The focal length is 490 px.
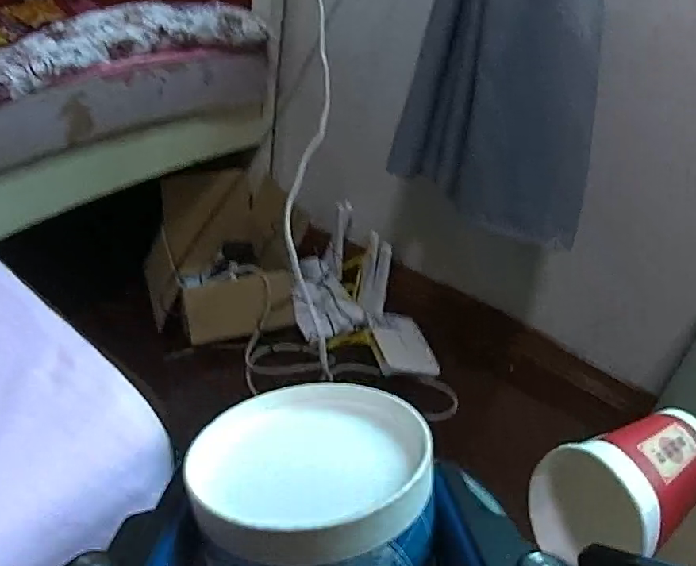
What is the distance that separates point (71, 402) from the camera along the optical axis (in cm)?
15.5

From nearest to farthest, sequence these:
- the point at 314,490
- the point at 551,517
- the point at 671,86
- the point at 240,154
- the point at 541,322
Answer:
the point at 314,490
the point at 551,517
the point at 671,86
the point at 541,322
the point at 240,154

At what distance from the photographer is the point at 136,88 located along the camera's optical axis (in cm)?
69.2

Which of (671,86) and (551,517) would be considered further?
(671,86)

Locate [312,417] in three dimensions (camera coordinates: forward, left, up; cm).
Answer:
(11.1, 0.8, -3.2)

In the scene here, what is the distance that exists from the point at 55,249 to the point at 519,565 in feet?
4.040

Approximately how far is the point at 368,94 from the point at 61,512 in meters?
0.902

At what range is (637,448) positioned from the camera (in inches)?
6.56

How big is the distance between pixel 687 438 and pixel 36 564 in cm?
26.8

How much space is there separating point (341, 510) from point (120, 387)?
119 millimetres

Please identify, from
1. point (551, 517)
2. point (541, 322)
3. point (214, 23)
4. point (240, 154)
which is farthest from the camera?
point (240, 154)

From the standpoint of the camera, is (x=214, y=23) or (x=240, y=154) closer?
(x=214, y=23)

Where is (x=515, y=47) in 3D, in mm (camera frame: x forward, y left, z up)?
(563, -222, 316)

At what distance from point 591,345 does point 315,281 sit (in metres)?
0.556

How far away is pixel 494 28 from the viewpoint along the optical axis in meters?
0.571

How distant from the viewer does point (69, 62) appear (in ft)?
1.929

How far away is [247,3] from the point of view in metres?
0.885

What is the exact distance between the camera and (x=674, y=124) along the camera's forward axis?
60.2 cm

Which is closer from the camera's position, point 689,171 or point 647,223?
point 689,171

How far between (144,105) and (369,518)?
0.805 meters

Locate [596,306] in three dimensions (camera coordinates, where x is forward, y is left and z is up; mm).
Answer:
(796, -449, -29)

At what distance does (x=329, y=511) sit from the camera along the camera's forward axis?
0.080 metres

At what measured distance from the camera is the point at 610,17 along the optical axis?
0.596m
